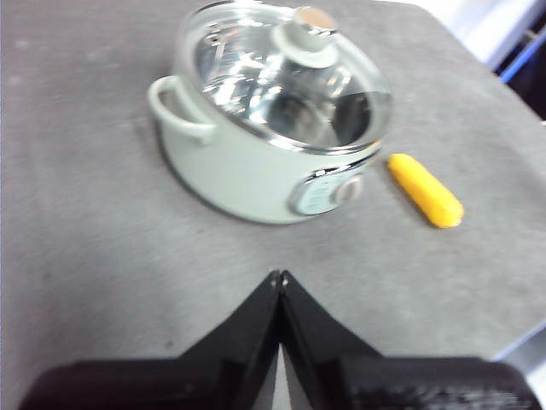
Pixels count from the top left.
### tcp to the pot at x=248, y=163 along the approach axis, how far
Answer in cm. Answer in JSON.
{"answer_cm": 23.7}

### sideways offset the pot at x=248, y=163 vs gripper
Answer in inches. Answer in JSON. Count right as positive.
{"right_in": -1.1}

